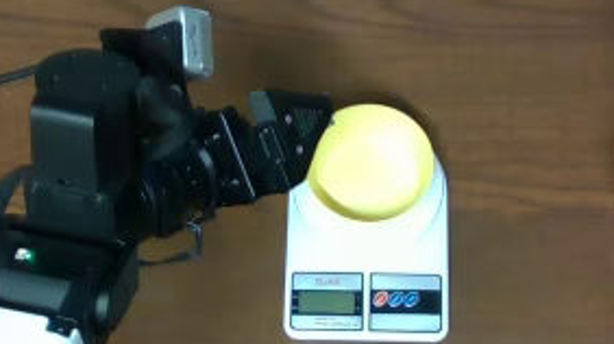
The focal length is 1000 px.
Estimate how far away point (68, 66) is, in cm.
55.8
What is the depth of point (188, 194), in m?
0.632
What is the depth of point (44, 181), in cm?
55.1
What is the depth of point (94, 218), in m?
0.561
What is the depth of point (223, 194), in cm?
65.7
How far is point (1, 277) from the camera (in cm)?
53.0
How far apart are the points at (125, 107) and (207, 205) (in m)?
0.138
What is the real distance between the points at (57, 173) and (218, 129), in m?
0.122
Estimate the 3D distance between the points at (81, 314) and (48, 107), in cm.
11.1
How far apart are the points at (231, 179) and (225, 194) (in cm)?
1.6
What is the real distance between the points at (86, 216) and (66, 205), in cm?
1.2
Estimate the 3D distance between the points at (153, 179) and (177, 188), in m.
0.018
